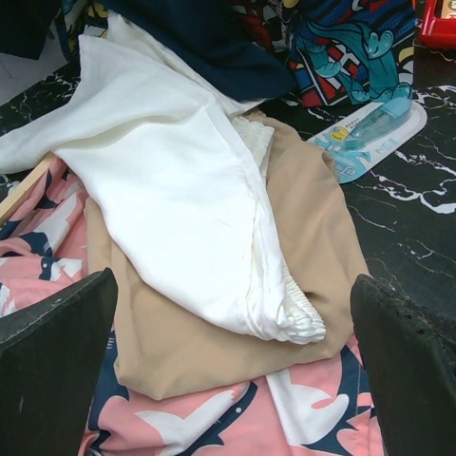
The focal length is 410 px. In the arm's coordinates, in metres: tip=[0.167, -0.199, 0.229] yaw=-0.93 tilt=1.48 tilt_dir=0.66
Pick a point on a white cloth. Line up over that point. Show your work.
White cloth: pixel (142, 135)
Spot straight below the gripper: (268, 406)
Offset right in the image ≈ -0.118 m
Offset up in the image ≈ 0.255 m
Image right, in the arm's axes = (cos(yaw), sin(yaw)) = (cos(-0.93), sin(-0.93)) = (0.598, -0.802)
Image up, in the arm's axes = (-sin(yaw), cos(yaw)) = (0.802, 0.598)
Move = offset right * image right + offset up * image up = -0.118 * (0.598, -0.802) + 0.255 * (0.802, 0.598) = (0.134, 0.247) m
Target = tip + move = (0.167, -0.199) + (0.134, 0.247) = (0.301, 0.048) m
Distance to move = sqrt(0.134^2 + 0.247^2) = 0.281 m
Lined up before moving (within 0.02 m)? 0.281 >= 0.02, so no
